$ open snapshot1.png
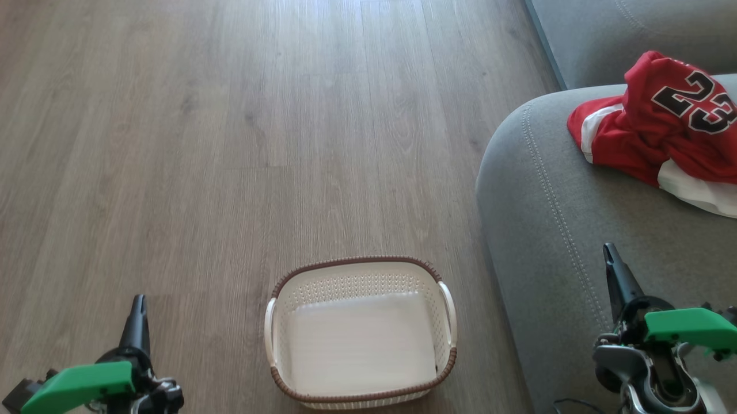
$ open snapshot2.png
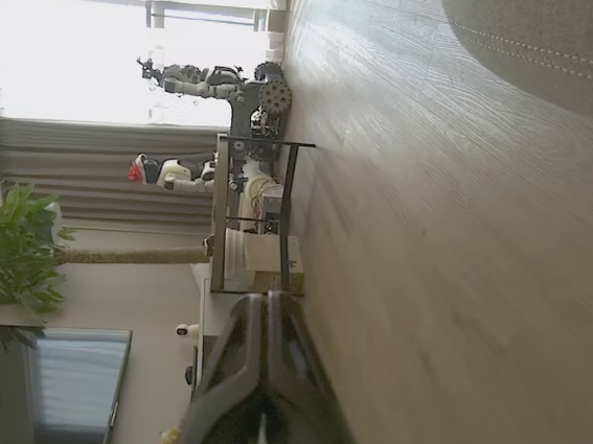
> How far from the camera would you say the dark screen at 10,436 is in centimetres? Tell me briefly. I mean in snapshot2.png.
Approximately 229 centimeters.
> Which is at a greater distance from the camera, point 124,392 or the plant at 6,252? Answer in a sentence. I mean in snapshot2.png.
The plant at 6,252 is more distant.
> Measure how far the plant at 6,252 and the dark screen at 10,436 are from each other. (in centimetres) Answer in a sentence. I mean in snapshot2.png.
My estimate is 135 centimeters.
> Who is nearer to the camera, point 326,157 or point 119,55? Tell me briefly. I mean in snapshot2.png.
Point 326,157, by the look of it.
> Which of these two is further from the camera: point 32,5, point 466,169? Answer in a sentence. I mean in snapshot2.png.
Point 32,5 is the more distant one.
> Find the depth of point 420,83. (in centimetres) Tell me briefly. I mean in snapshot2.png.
Roughly 132 centimeters.
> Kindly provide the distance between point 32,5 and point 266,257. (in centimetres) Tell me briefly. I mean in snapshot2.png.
~276 centimeters
